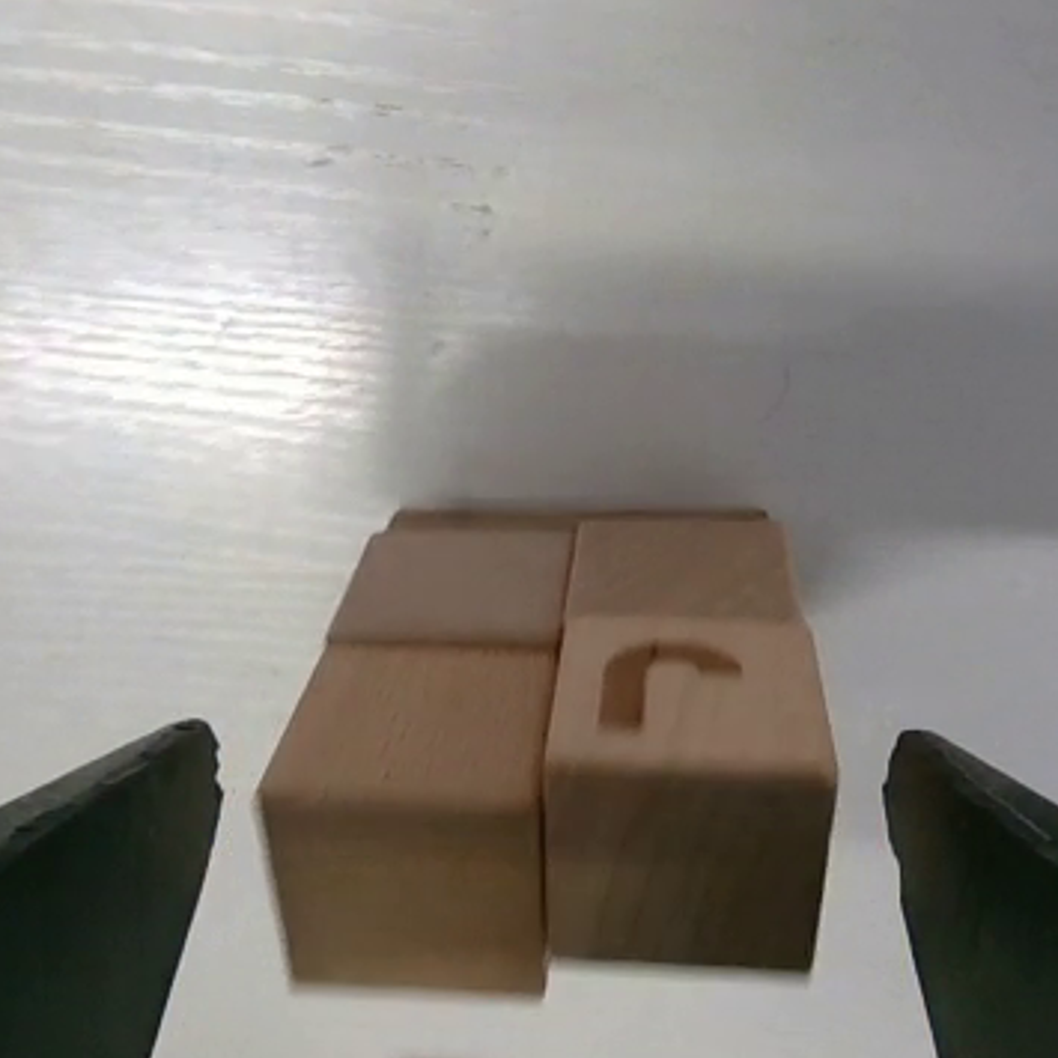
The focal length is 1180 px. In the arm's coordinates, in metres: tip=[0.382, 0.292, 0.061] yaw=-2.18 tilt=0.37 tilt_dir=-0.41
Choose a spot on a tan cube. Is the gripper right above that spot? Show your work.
Tan cube: pixel (397, 803)
Spot straight below the gripper: (549, 756)
Error right in the image ≈ -0.013 m
Error up in the image ≈ 0.012 m, after correcting for the viewing angle (in raw pixels, the point is below the landing spot)
Image right, in the arm's axes = (cos(yaw), sin(yaw)) = (cos(-2.18), sin(-2.18)) = (-0.572, -0.820)
Image up, in the arm's axes = (-sin(yaw), cos(yaw)) = (0.820, -0.572)
Move = error right · image right + error up · image up = -0.013 · (-0.572, -0.820) + 0.012 · (0.820, -0.572) = (0.017, 0.004) m
New position = tip + move = (0.382, 0.292) + (0.017, 0.004) = (0.399, 0.296) m
Length of the move = √(0.017² + 0.004²) = 0.017 m
Lined up (within 0.02 m)? 0.017 < 0.02, so yes
